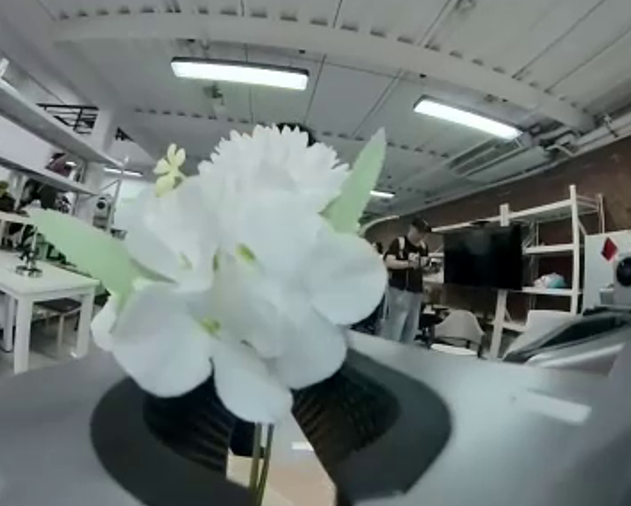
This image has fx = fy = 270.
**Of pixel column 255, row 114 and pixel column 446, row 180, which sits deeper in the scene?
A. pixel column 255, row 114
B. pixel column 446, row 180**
B

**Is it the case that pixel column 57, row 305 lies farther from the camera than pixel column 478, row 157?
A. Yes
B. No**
B

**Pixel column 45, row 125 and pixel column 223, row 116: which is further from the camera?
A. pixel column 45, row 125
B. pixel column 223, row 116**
B

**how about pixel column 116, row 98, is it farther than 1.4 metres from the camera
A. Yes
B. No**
A

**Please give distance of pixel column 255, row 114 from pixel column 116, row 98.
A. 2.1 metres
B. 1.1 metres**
A

